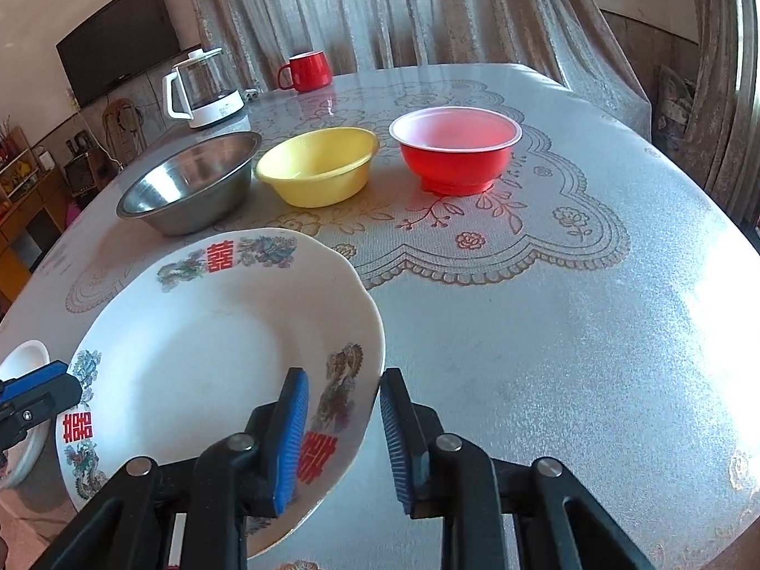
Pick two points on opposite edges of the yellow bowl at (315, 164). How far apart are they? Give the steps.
Real size ≈ 9.6 cm
Opposite edges: (265, 182), (375, 154)
Size in pixels = √((375 - 265)² + (182 - 154)²) = 114 px
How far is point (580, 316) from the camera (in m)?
0.17
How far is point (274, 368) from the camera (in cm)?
17.4
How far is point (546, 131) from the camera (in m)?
0.35
